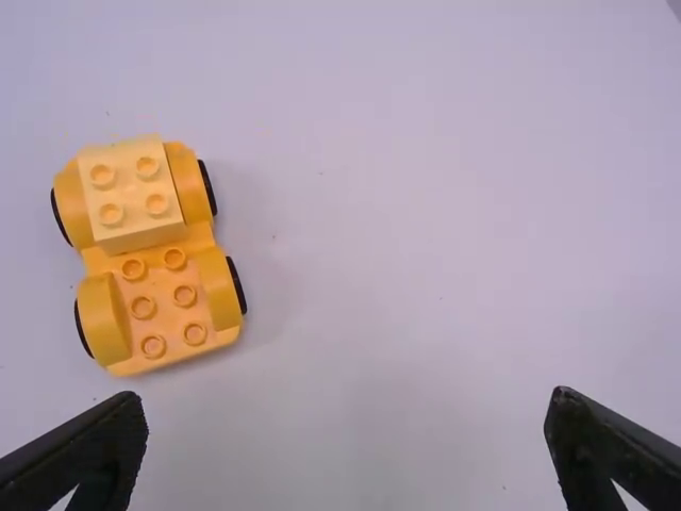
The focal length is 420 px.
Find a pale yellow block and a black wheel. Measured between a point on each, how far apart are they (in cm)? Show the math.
Pale yellow block: pixel (126, 178), depth ≈ 15.6 cm
Black wheel: pixel (230, 263), depth ≈ 17.4 cm
Gap in the image plane ≈ 4.7 cm
Depth gap = 17.4 − 15.6 = 1.8 cm
Straight-line distance = √(gap in the image plane² + depth gap²) = √(4.7² + 1.8²) = 5.0 cm
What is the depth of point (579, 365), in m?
0.221
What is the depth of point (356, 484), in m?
0.179
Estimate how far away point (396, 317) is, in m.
0.206
